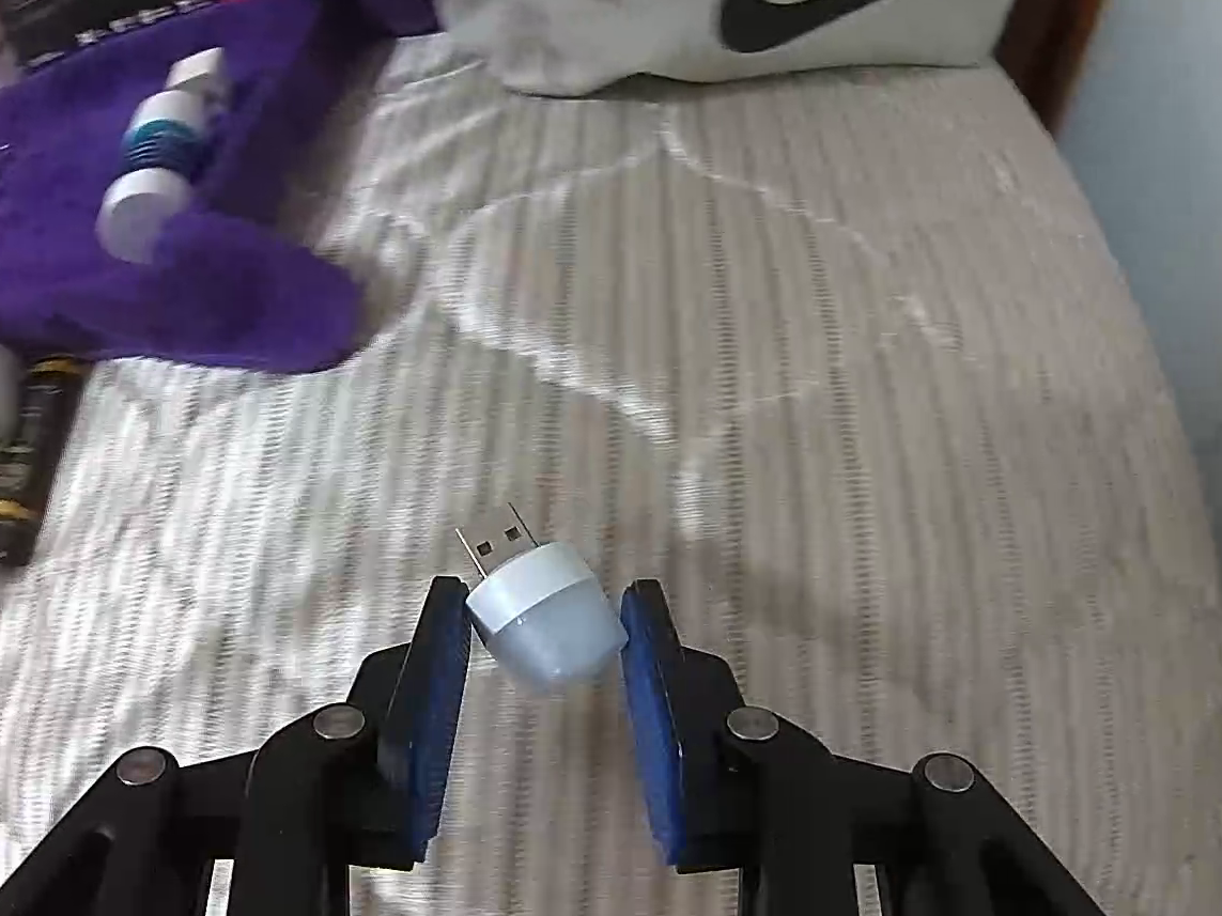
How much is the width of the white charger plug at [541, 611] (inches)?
Looks like 0.9 inches.
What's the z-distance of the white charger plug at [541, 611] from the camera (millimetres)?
Estimated at 105 millimetres.
